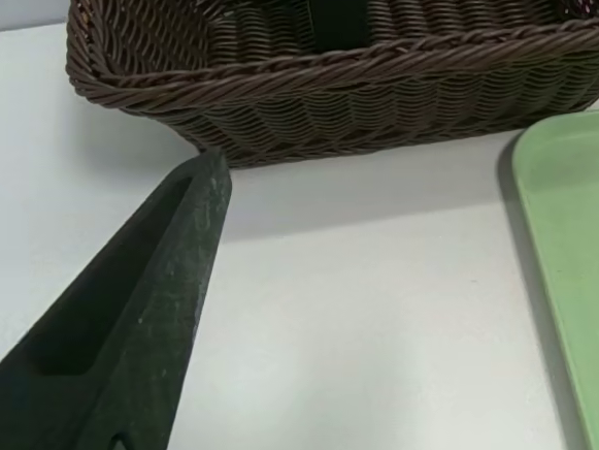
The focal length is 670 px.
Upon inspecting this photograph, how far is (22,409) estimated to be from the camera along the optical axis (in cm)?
7.6

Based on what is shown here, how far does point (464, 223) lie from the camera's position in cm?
34.5

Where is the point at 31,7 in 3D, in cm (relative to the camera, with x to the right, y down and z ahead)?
(-18.7, -15.5, 50.5)

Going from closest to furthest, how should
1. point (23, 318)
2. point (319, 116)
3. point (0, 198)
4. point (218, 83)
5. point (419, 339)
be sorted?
point (218, 83) < point (419, 339) < point (319, 116) < point (23, 318) < point (0, 198)

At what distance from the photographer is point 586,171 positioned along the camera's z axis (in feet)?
1.129

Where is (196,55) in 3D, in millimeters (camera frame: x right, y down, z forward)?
(-62, -106, 426)

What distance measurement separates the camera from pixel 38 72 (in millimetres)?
484

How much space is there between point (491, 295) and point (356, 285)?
0.223 ft

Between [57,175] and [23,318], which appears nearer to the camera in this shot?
[23,318]

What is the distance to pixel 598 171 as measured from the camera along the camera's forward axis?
0.343 metres

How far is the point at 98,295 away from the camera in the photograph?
90 mm

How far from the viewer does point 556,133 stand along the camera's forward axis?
0.355 metres

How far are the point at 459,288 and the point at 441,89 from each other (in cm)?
9.9

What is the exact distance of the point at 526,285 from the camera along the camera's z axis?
1.042 feet

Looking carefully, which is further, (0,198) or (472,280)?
(0,198)

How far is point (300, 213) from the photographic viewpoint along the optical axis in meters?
0.371

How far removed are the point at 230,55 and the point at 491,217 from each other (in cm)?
20.0

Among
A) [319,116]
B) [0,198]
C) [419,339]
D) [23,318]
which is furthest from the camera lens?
[0,198]

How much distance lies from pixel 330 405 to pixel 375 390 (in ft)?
0.070

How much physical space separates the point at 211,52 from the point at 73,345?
0.378 meters

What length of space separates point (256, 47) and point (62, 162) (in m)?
0.136

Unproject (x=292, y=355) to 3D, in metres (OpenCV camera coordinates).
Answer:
(-0.002, 0.062, 0.325)

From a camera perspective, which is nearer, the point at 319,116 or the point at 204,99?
the point at 204,99
